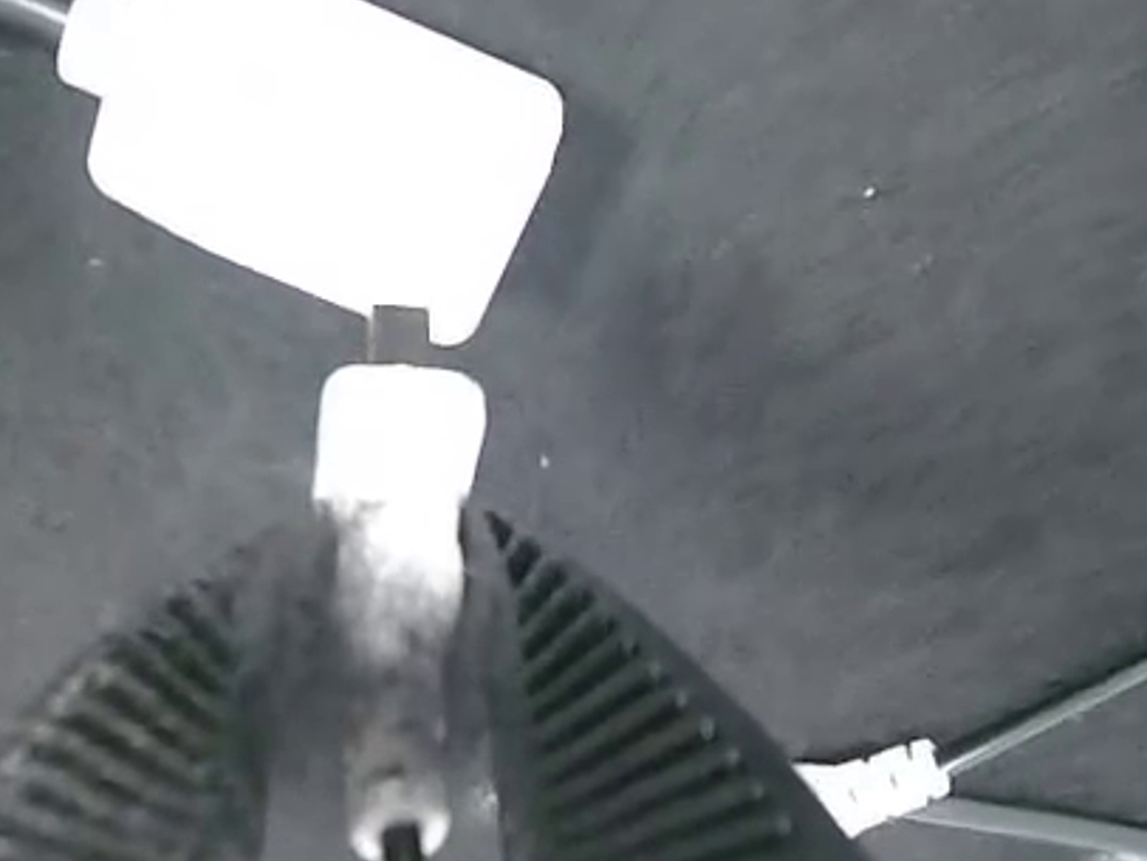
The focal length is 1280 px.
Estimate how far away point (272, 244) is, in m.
0.15
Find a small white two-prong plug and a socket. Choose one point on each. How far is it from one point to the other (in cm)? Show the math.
Small white two-prong plug: at (396, 458), depth: about 12.5 cm
Socket: at (320, 142), depth: about 14.1 cm
Difference across the image: about 3.5 cm
Depth difference = 14.1 - 12.5 = 1.6 cm
Straight-line distance = sqrt(difference across the image^2 + depth difference^2) = sqrt(3.5^2 + 1.6^2) = 3.8 cm
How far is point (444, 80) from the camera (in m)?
0.14
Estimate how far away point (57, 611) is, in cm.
21.0
